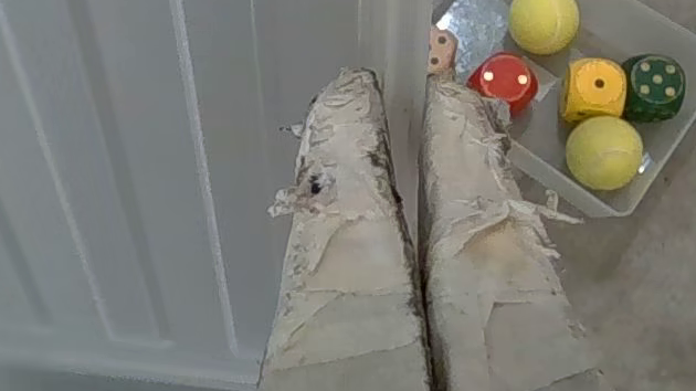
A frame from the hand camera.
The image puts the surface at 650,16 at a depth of 617 mm.
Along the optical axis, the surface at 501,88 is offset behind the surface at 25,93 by 480 mm.
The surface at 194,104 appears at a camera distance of 150 mm.
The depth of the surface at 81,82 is 149 mm.
